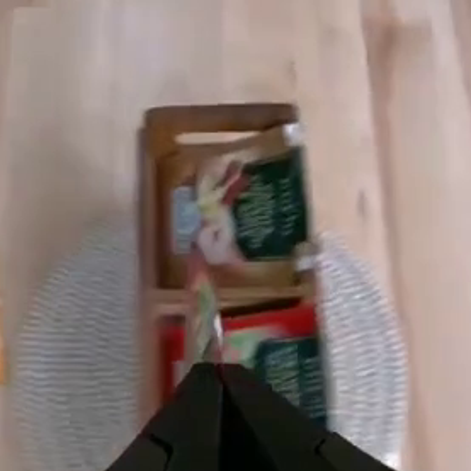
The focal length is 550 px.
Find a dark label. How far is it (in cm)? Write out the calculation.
Pixel: (271, 203)
Opposite edges: (265, 161), (273, 259)
Size in the image = sqrt((273 - 265)**2 + (259 - 161)**2) = 98 px
Physical size ~ 4.2 cm
Distance = focal length * physical size / size in the image = 550 * 4.2 / 98 = 23.6 cm
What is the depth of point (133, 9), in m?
0.35
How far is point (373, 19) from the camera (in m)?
0.34
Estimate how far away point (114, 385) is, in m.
0.28
